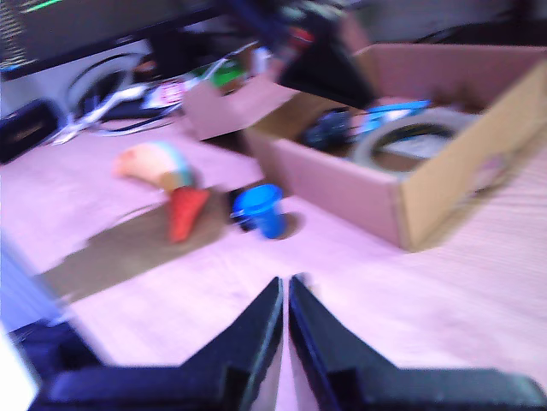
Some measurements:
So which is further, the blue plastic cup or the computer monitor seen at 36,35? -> The computer monitor.
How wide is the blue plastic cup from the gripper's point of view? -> Approximately 4.8 cm.
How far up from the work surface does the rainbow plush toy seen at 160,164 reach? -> Approximately 4.9 cm.
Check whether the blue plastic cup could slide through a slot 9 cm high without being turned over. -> Yes.
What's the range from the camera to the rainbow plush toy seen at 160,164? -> Approximately 46.4 cm.
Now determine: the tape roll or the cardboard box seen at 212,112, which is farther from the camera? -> The cardboard box.
